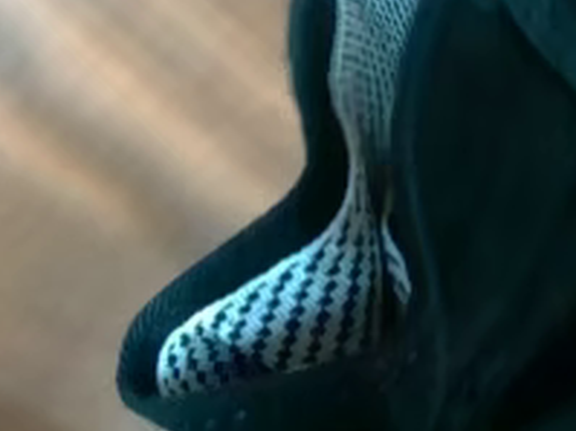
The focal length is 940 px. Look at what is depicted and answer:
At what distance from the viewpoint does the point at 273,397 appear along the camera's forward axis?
0.303ft

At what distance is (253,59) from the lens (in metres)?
0.215

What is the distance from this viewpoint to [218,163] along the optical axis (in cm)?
22.9

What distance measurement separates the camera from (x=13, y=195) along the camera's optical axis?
0.231 meters

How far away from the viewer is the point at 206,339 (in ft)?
0.311

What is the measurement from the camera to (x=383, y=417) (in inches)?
3.41

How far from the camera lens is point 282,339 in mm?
93

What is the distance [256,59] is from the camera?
215 millimetres

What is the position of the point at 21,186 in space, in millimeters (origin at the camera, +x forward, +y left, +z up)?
(230, 63, 7)

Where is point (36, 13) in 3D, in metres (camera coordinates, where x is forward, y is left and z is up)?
(0.207, 0.054, 0.044)

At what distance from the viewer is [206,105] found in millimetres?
221
